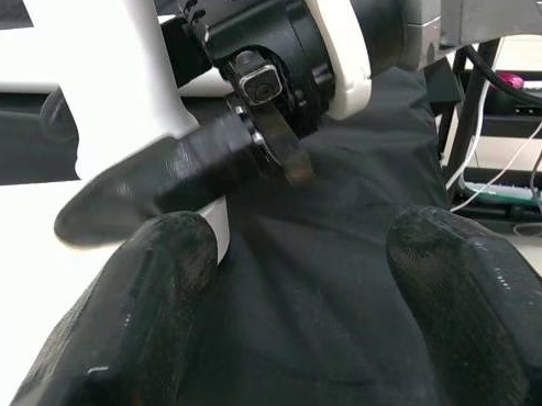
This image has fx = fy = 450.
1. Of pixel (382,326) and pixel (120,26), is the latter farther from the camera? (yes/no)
No
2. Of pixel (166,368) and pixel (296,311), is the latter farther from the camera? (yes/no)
Yes
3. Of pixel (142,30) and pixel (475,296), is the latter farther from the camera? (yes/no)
No
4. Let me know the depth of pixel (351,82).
Maybe 14.0 centimetres.
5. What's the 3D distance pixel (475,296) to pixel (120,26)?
12.4 centimetres
